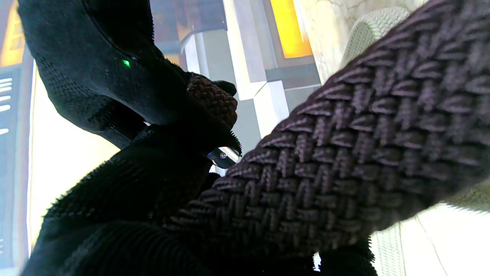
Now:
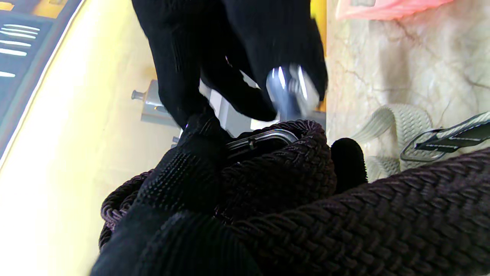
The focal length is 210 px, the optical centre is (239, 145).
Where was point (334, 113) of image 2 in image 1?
[320, 52]
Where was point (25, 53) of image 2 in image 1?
[8, 107]
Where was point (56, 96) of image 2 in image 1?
[51, 134]
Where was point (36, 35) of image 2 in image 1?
[12, 85]
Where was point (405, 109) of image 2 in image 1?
[380, 14]
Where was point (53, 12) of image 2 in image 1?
[18, 57]
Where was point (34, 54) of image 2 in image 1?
[17, 104]
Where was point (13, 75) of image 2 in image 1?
[8, 129]
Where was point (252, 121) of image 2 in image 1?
[239, 91]
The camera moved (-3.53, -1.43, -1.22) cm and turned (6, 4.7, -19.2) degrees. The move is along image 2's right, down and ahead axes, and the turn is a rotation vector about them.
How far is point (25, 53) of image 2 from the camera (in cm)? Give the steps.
In image 1: (8, 107)
Lens distortion: too large to triangulate
Depth by eye ≈ 44.9 cm
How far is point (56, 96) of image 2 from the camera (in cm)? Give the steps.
In image 1: (51, 134)
Lens distortion: small
Corrected for the turn = (51, 134) rotated by (-6, -4.7, 19.2) degrees = (33, 87)
Disparity in x = 33 - 56 = -23 px
Pixels from centre = 33 - 239 = -206 px
Depth = (focal length · move right - pixels from centre · move ahead) / disparity = (210 · (-3.53) - (-206) · (-1.22)) / (-23) = (-741.3 - 251.32) / (-23) = -992.62 / (-23) = 43.2 cm
